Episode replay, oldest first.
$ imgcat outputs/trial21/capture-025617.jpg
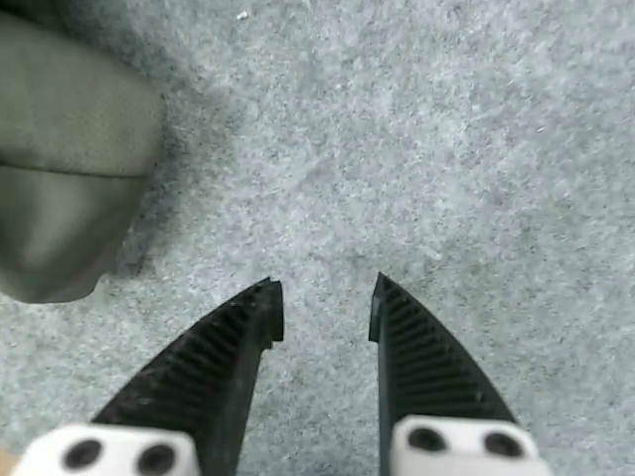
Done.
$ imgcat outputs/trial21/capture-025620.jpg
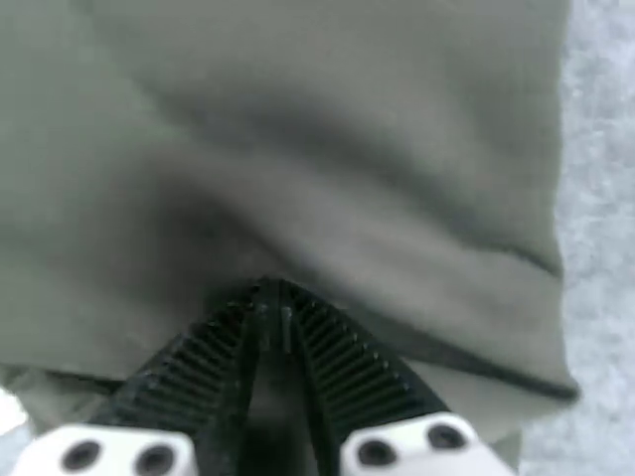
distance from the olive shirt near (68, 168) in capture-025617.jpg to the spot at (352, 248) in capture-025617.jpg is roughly 10.0 centimeters
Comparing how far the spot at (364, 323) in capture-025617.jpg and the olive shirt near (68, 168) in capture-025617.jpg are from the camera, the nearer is the olive shirt near (68, 168) in capture-025617.jpg.
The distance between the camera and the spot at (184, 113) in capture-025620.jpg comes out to 10.6 centimeters.
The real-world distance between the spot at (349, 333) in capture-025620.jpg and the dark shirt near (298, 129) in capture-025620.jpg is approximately 5.0 centimeters.
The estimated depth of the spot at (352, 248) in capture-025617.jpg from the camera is 17.5 centimeters.
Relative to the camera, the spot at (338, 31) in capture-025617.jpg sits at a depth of 14.7 centimeters.
